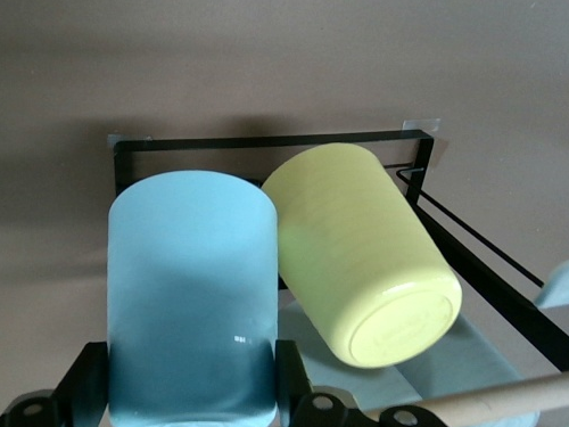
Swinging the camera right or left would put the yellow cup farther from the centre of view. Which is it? left
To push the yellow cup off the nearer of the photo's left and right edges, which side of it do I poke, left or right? left
